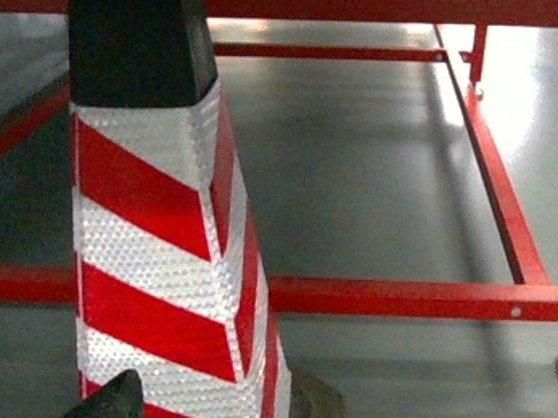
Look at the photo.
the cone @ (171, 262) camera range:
57 centimeters
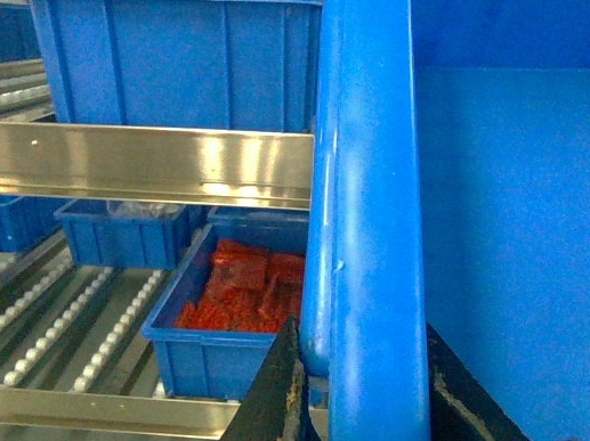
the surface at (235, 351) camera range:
82 centimeters
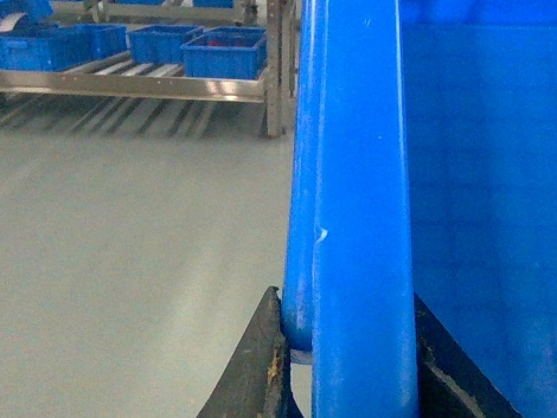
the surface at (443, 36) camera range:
27 centimeters
